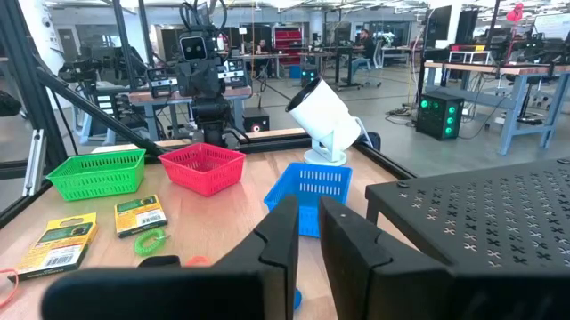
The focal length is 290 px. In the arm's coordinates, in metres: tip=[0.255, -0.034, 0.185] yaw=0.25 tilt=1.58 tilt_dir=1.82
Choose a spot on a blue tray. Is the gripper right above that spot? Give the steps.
Blue tray: at (309, 181)
Spot straight below the gripper: below the image
Gap right in the image ~ 0.029 m
Gap up in the image ~ 0.386 m
Image right, in the arm's axes = (cos(yaw), sin(yaw)) = (cos(0.25), sin(0.25)) = (0.969, 0.247)
Image up, in the arm's axes = (-sin(yaw), cos(yaw)) = (-0.247, 0.969)
Move = gap right * image right + gap up * image up = 0.029 * (0.969, 0.247) + 0.386 * (-0.247, 0.969) = (-0.067, 0.381) m
Target = tip + move = (0.255, -0.034) + (-0.067, 0.381) = (0.188, 0.347) m
Distance to move = sqrt((-0.067)**2 + 0.381**2) = 0.387 m
Lined up (within 0.02 m)? 0.387 >= 0.02, so no
